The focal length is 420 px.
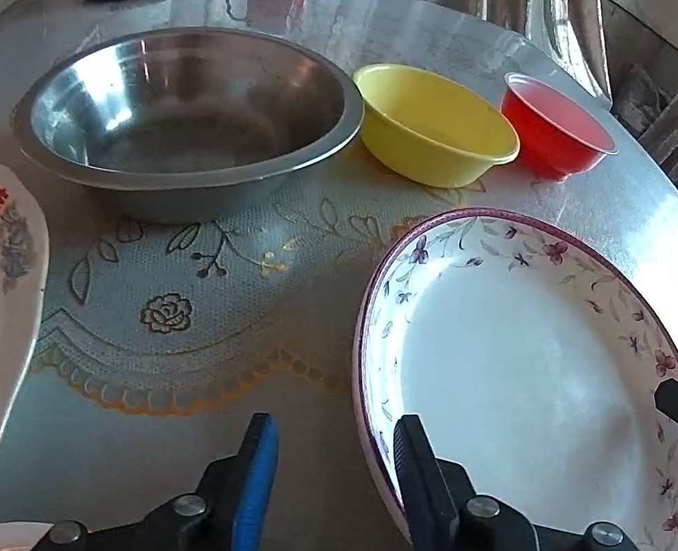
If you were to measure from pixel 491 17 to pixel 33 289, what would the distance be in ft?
6.015

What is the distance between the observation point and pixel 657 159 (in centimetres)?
180.7

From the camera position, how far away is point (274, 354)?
0.160 metres

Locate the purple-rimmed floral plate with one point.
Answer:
[528, 357]

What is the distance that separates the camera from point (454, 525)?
0.067 meters

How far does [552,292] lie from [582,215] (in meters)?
0.125

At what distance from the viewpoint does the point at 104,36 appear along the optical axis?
323 millimetres

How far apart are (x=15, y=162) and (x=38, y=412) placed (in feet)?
0.541

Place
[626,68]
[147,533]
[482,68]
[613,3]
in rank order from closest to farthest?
[147,533]
[482,68]
[613,3]
[626,68]

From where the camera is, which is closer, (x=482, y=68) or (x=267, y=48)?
(x=267, y=48)

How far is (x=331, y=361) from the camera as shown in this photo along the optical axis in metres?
0.164

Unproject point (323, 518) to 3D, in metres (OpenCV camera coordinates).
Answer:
(-0.005, 0.081, 0.125)

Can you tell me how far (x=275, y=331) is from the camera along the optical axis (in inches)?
6.56

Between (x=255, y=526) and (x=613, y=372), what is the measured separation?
213mm

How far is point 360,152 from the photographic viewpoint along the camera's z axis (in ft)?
0.859

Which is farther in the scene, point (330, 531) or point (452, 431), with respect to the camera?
point (452, 431)

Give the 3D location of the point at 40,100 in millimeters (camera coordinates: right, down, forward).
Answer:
(-147, -91, 157)

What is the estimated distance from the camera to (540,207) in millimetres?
281
